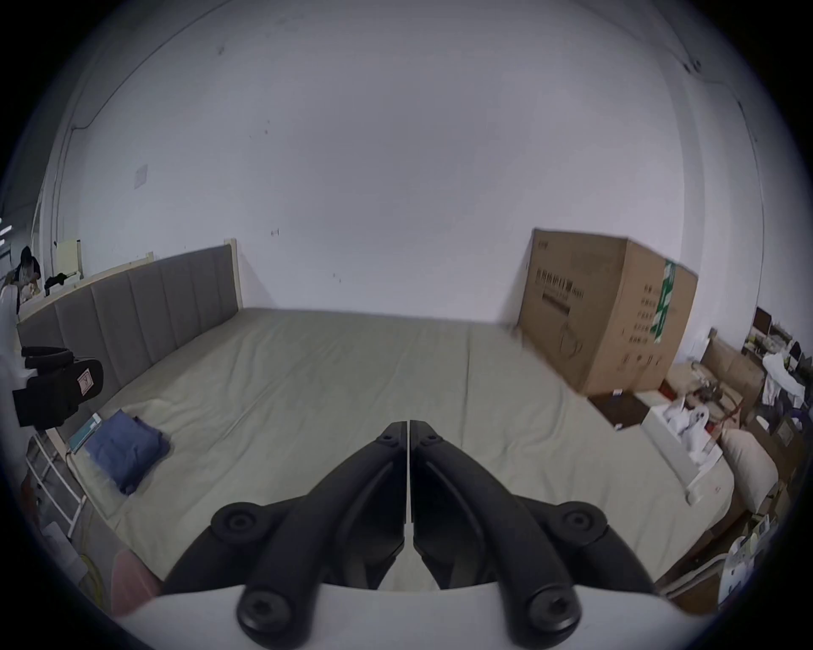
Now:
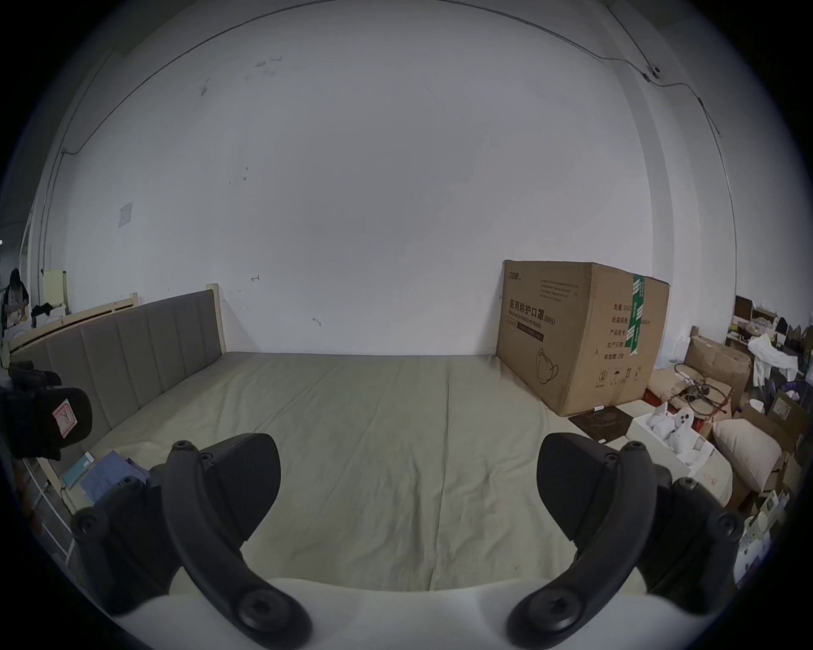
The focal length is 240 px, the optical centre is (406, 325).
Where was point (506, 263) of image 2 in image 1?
[535, 231]
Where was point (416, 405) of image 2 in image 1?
[435, 368]
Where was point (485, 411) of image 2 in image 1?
[505, 380]
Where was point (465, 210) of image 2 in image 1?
[497, 174]
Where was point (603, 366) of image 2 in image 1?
[627, 349]
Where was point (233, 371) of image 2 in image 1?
[248, 327]
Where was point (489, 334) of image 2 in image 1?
[512, 304]
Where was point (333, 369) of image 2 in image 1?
[352, 327]
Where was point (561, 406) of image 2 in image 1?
[581, 384]
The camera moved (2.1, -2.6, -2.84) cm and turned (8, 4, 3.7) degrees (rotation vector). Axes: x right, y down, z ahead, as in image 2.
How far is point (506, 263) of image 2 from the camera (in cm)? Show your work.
In image 1: (535, 231)
Lens distortion: too large to triangulate
Depth by eye ≈ 112.7 cm
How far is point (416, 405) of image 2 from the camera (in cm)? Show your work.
In image 1: (435, 368)
Lens distortion: small
With the camera's turn undone = (435, 368) rotated by (-8, -4, -3.7) degrees = (423, 402)
Parallax in x = 423 − 416 = 7 px, too small to triangulate
Depth by eye ≈ 74.6 cm
